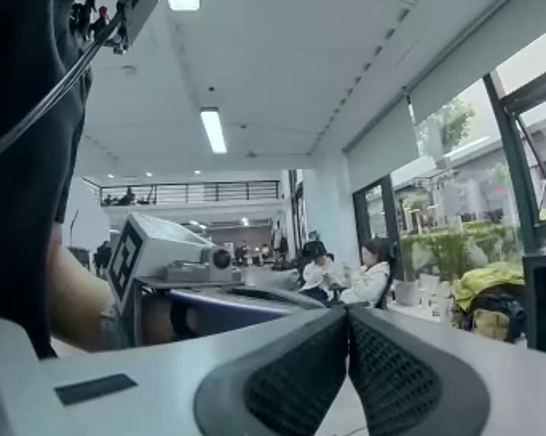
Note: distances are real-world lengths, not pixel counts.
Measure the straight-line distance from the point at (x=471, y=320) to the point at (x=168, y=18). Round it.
299 cm
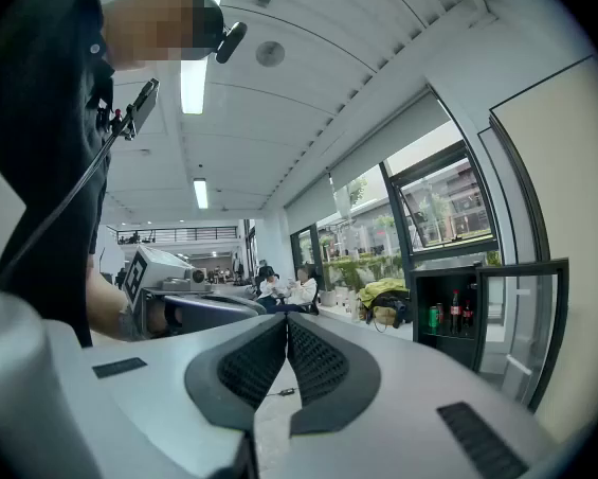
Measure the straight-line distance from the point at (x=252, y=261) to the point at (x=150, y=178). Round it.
315 cm
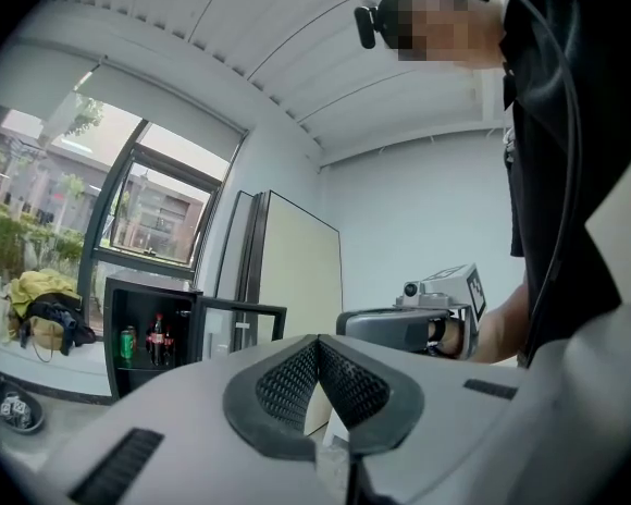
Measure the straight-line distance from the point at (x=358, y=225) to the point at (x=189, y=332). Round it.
157 cm
